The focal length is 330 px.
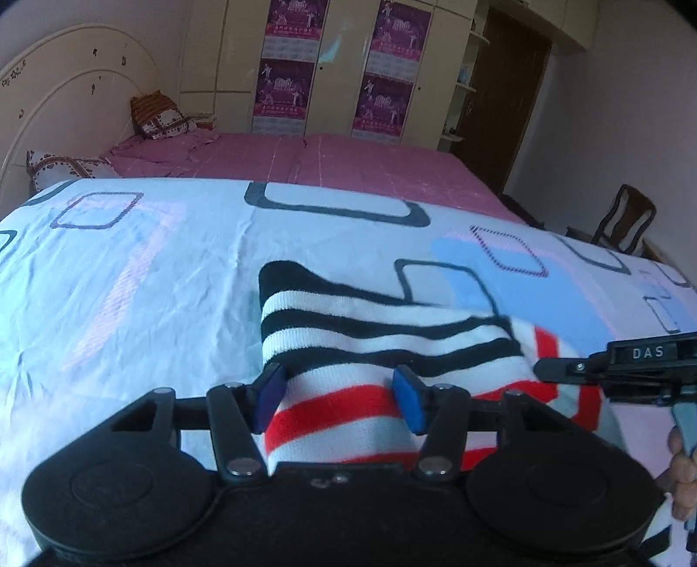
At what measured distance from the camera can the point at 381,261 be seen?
0.335 meters

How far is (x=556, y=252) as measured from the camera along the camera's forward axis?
0.472 metres

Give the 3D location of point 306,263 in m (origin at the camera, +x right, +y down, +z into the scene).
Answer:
(-0.032, -0.031, 0.305)

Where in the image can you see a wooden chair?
[627,223]

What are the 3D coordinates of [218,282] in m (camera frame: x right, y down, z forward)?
(-0.102, -0.011, 0.259)

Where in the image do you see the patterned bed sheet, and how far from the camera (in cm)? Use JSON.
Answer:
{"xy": [153, 284], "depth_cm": 23.8}

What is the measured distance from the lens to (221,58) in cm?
171.6

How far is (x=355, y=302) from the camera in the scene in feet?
0.736

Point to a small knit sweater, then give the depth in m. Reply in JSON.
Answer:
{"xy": [375, 340], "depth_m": 0.197}

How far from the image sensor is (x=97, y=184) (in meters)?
0.368

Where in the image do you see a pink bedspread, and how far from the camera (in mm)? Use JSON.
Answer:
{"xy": [349, 166], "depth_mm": 1303}

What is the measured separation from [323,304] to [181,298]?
118 millimetres

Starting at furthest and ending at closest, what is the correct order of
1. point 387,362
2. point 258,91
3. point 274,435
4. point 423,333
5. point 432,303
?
point 258,91 > point 432,303 > point 423,333 > point 387,362 > point 274,435

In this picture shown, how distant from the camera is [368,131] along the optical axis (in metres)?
2.265

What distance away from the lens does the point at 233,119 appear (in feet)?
6.709

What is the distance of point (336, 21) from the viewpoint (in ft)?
5.458

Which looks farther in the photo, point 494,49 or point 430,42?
point 494,49

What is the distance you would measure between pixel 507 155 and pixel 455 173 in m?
2.036

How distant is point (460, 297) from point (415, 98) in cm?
241.6

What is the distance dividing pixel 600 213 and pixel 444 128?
1611 millimetres

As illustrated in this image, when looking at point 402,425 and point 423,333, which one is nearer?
point 402,425
